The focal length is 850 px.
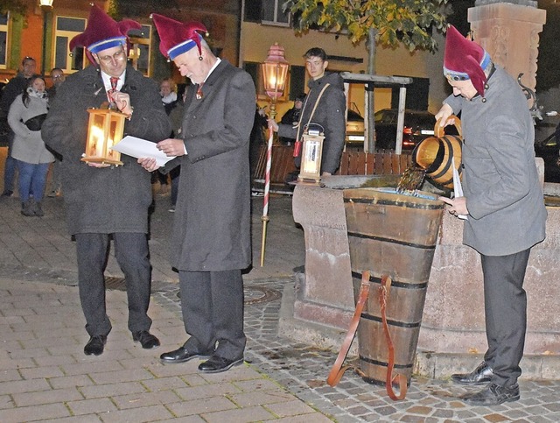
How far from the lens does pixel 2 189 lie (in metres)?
14.2

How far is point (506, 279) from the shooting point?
15.9 feet

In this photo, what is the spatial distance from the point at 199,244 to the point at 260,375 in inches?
35.3

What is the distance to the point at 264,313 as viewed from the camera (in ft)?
22.7

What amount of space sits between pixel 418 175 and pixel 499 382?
129 centimetres

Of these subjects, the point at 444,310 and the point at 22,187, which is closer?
the point at 444,310

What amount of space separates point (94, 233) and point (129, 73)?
1.08 meters

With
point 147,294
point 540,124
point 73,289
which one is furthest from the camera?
point 540,124

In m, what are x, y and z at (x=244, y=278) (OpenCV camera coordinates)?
(-0.35, 0.66, 8.34)

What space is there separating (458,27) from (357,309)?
2730 centimetres

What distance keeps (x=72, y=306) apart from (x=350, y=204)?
9.54ft

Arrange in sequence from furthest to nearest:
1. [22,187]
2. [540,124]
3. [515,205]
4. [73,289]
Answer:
1. [540,124]
2. [22,187]
3. [73,289]
4. [515,205]

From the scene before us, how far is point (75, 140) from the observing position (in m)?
5.44

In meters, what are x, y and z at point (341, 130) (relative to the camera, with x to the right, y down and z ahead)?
(0.57, -0.75, 7.85)

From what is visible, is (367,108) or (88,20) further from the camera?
(367,108)

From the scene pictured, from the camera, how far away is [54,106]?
554 centimetres

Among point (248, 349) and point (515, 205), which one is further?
point (248, 349)

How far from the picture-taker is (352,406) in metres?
4.78

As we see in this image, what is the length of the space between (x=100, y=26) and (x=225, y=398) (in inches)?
93.5

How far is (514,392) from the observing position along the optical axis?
491 cm

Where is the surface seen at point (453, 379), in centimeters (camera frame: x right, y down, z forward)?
(106, 103, 523)

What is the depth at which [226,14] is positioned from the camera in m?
31.8

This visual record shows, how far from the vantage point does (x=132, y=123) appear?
5.42 meters
